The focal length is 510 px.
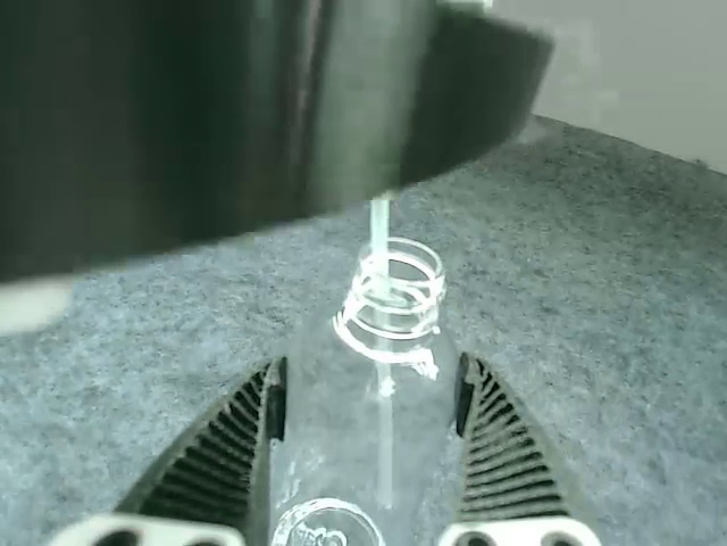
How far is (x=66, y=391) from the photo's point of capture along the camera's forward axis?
0.21 metres

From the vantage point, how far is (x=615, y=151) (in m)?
0.39

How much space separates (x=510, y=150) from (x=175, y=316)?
0.26 metres

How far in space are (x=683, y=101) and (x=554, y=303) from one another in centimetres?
21.2

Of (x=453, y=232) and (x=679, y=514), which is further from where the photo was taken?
(x=453, y=232)

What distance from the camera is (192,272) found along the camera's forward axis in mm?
259

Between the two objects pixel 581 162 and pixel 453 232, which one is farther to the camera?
pixel 581 162

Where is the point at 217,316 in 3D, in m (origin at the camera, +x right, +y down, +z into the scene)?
(-0.074, 0.020, 0.240)

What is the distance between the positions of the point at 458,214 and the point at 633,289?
0.11 m

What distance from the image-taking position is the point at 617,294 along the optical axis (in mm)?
275

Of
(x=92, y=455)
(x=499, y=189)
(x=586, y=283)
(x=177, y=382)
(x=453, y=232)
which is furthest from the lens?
(x=499, y=189)

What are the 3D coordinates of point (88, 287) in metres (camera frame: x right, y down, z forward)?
(-0.138, 0.007, 0.246)

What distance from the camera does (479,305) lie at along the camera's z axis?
260 mm

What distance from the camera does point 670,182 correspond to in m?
0.36

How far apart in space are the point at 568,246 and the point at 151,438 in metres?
0.24

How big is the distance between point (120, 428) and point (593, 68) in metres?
0.38

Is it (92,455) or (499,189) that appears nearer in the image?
(92,455)

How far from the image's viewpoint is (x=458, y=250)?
0.29 m

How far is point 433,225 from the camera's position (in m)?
0.30

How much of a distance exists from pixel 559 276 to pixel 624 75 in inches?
7.59

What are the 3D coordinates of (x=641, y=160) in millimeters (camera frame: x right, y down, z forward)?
(195, -83, 378)

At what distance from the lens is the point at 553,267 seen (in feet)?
0.94

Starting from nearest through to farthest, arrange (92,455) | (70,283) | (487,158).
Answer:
(92,455) < (70,283) < (487,158)
